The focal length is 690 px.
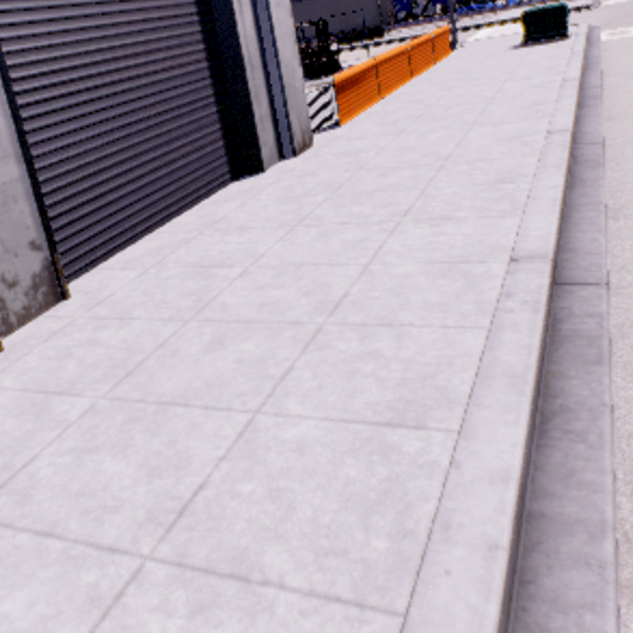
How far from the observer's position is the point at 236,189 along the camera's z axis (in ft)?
34.0

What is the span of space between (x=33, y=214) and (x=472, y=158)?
5.98 m

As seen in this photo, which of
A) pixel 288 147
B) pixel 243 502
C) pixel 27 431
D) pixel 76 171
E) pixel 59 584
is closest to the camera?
pixel 59 584

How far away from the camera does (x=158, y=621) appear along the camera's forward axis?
10.2ft

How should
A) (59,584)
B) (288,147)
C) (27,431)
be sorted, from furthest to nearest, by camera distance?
(288,147) → (27,431) → (59,584)

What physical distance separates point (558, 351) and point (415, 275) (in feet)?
4.84

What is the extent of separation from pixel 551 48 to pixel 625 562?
2013 centimetres

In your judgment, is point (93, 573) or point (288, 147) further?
point (288, 147)

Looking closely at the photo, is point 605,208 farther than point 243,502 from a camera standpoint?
Yes

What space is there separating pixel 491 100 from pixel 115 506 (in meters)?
12.3

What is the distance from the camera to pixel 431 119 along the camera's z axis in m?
13.0

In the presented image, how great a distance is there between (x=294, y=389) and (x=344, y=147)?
316 inches

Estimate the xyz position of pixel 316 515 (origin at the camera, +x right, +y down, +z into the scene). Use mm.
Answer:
(-24, 937, 3575)

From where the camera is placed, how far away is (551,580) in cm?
332

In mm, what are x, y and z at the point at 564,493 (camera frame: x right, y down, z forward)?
(1211, 843, 3787)

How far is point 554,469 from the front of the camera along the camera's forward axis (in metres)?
3.96

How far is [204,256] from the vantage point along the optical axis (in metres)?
7.59

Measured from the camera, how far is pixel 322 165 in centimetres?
1091

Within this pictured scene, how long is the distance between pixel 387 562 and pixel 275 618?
1.78 feet

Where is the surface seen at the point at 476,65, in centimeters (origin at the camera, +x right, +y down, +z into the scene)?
(459, -737, 1983)

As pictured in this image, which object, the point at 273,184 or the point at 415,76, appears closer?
the point at 273,184

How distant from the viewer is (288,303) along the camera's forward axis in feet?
19.7

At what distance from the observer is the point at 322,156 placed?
454 inches
